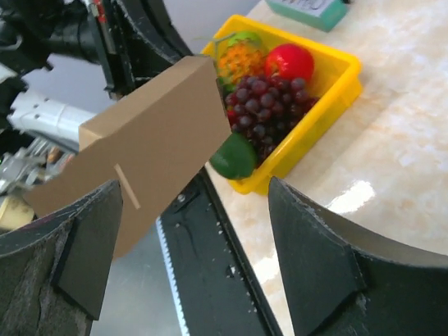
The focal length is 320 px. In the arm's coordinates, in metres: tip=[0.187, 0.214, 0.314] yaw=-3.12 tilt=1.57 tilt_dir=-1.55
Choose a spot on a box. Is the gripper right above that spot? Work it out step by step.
Box: at (147, 148)
Spot straight below the gripper: (384, 305)
Gap right in the image ≈ -0.060 m
Gap up in the image ≈ 0.062 m
Image right, in the arm's axes = (cos(yaw), sin(yaw)) = (cos(-3.12), sin(-3.12)) = (-1.000, -0.022)
Image up, in the arm's axes = (-sin(yaw), cos(yaw)) = (0.022, -1.000)
Move = gap right * image right + gap up * image up = -0.060 * (-1.000, -0.022) + 0.062 * (0.022, -1.000) = (0.061, -0.061) m
Target = tip + move = (0.187, 0.214) + (0.061, -0.061) = (0.248, 0.153) m
Distance to move = sqrt(0.061^2 + (-0.061)^2) = 0.086 m
Lined up (within 0.02 m)? 0.086 >= 0.02, so no
